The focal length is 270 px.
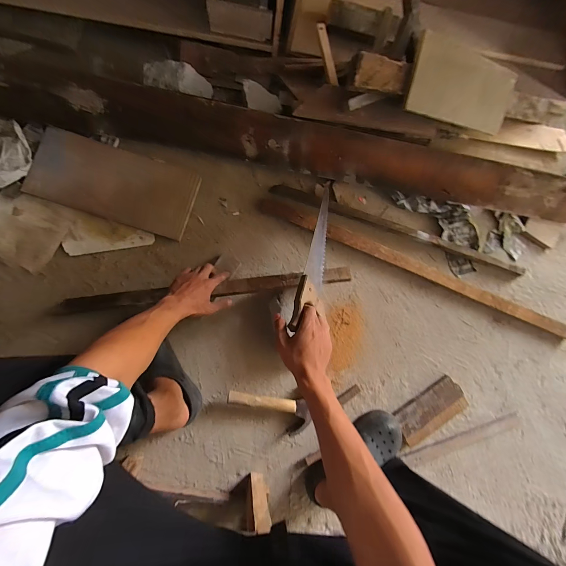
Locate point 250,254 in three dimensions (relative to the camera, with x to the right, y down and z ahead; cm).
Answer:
(-8.8, -7.7, 72.5)

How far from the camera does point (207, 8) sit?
0.617 metres

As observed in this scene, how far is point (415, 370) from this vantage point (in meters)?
0.743

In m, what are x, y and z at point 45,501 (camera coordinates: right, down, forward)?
(-0.169, 0.156, 0.194)

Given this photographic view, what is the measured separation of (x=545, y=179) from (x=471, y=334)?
1.492 ft

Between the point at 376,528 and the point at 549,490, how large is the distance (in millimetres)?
869

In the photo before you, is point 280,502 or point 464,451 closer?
point 280,502

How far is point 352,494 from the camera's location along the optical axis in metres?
0.328

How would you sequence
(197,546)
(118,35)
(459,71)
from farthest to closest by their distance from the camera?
(118,35)
(459,71)
(197,546)

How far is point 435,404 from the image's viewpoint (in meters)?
0.724

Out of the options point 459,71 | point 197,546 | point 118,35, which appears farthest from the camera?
point 118,35

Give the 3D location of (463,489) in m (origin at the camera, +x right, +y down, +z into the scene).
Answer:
(0.494, 0.566, 0.743)

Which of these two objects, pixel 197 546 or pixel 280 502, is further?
pixel 280 502

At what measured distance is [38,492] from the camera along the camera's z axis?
0.192m

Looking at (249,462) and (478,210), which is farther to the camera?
(478,210)

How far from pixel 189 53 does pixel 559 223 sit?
1.160 metres

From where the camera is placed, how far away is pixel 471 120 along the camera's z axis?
0.702 metres

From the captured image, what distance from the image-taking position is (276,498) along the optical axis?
66.7 cm

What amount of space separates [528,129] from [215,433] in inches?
48.46

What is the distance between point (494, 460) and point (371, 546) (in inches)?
28.07

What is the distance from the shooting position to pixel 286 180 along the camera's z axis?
0.734 metres

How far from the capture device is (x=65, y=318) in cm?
65.3

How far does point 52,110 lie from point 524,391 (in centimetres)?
144.3
